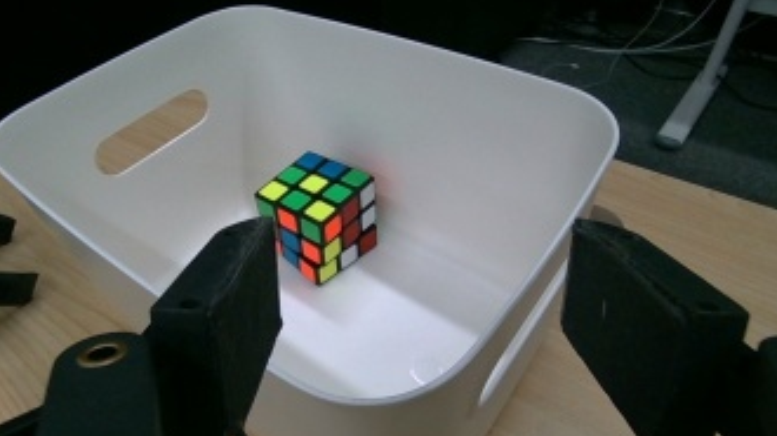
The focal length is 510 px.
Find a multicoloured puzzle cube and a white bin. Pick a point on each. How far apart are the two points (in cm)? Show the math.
Multicoloured puzzle cube: at (316, 196), depth ≈ 32.1 cm
White bin: at (483, 144), depth ≈ 28.0 cm
Difference across the image ≈ 10.0 cm
Depth difference = 32.1 - 28.0 = 4.1 cm
Straight-line distance = √(difference across the image² + depth difference²) = √(10.0² + 4.1²) = 10.8 cm
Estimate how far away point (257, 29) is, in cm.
33.0
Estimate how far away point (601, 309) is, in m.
0.090
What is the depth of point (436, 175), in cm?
31.5
